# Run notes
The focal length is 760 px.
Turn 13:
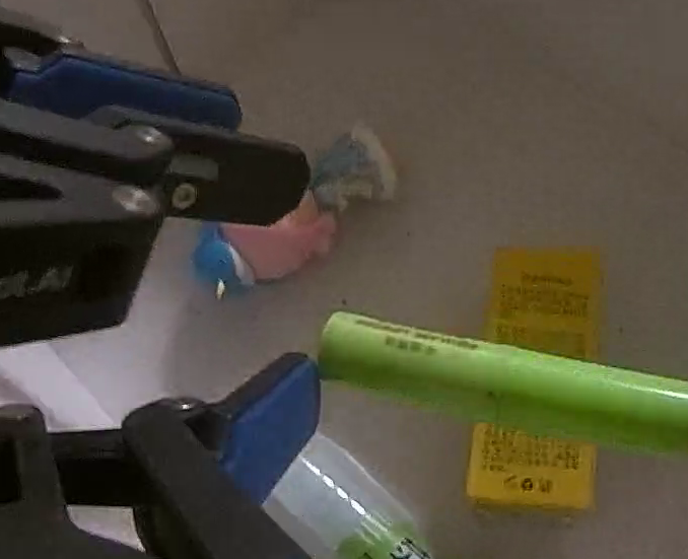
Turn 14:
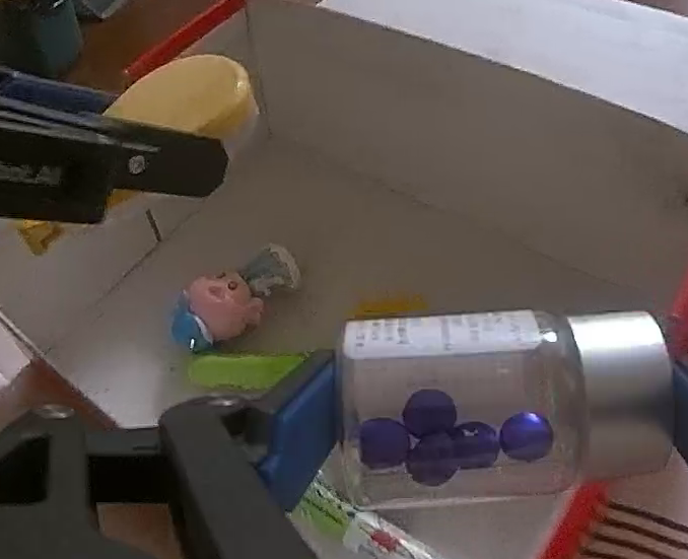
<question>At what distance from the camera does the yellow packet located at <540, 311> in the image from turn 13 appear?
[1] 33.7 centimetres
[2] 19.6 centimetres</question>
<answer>[2] 19.6 centimetres</answer>
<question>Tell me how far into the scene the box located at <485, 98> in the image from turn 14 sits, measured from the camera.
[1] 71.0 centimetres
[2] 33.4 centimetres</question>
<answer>[2] 33.4 centimetres</answer>
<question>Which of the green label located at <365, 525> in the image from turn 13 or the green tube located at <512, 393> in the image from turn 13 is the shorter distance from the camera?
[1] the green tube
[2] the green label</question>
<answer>[1] the green tube</answer>
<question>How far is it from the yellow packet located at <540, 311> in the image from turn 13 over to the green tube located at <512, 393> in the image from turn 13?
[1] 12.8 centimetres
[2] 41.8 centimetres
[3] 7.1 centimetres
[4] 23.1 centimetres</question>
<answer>[3] 7.1 centimetres</answer>
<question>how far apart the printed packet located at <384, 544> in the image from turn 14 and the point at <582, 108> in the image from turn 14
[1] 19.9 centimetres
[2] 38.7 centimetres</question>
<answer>[1] 19.9 centimetres</answer>
